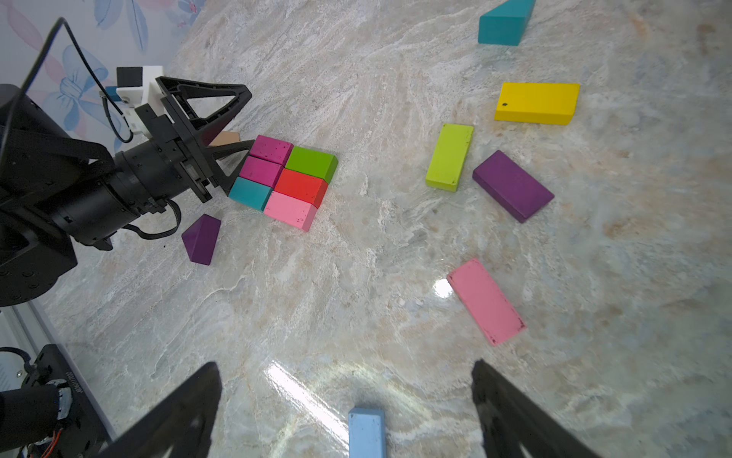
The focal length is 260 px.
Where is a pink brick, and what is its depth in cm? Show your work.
Location: (487, 300)
Endpoints: (470, 313), (501, 291)
Size in pixels = √((501 − 470)² + (313 − 291)²) = 38 px
Physical size ≈ 3.0 cm
Distance = focal length × physical size / size in pixels = 260 × 3.0 / 38 = 20.5 cm
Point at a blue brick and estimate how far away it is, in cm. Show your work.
Location: (366, 431)
Endpoints: (348, 432), (385, 432)
Size in pixels = 385 − 348 = 37 px
Physical size ≈ 3.0 cm
Distance = focal length × physical size / size in pixels = 260 × 3.0 / 37 = 21.1 cm
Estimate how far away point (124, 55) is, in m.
0.513
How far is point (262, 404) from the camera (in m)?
0.260
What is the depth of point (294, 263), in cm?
29.3
